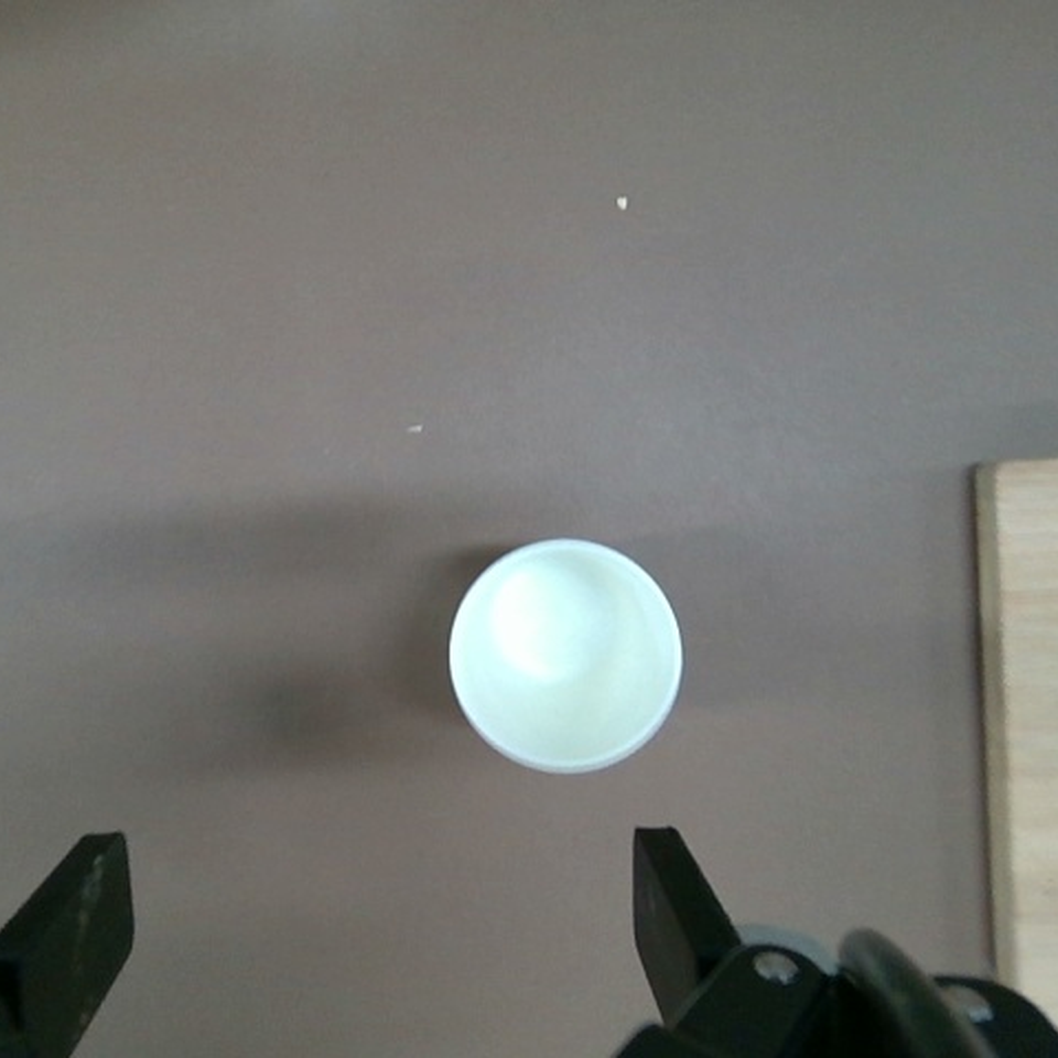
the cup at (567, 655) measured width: 9 centimetres
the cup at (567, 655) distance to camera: 35 centimetres
